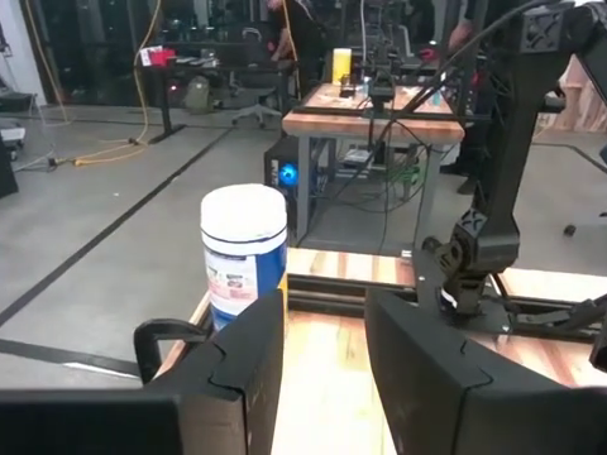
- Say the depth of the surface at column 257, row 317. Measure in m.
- 0.084m
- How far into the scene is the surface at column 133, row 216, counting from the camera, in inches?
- 111.7in
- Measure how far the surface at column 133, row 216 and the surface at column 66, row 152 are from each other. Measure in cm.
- 172.7cm
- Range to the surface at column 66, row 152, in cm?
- 394.9cm
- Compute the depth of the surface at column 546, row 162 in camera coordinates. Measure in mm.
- 3795mm
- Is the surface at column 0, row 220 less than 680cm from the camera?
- yes
